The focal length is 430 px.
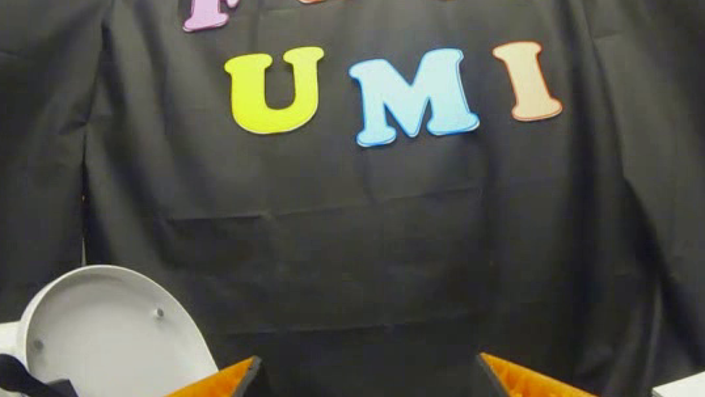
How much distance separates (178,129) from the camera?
1.222 metres

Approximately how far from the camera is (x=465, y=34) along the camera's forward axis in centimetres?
128.4

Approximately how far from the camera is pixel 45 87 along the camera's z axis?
1.045 meters

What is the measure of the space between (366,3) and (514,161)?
0.798 meters

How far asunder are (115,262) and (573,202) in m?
1.349

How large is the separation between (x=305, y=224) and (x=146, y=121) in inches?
24.66

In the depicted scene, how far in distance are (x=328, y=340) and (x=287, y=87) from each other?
0.861 m

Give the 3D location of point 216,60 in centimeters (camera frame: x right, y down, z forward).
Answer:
(-45.2, -51.4, 129.9)

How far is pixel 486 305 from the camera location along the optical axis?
1.119 meters

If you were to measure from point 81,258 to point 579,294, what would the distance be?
147.1 centimetres

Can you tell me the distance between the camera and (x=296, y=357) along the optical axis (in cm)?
111.8

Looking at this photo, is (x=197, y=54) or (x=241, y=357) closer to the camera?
(x=241, y=357)

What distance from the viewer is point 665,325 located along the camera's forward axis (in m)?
0.798

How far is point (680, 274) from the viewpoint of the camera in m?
0.754

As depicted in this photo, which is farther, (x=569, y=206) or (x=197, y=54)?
(x=197, y=54)

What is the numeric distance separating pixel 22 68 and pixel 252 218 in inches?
35.92

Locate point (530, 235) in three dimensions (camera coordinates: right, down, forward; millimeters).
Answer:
(499, 122, 1136)

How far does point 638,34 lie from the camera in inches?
37.45

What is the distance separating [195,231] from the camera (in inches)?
46.09

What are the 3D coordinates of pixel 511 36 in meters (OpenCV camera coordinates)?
(0.527, -0.622, 1.269)
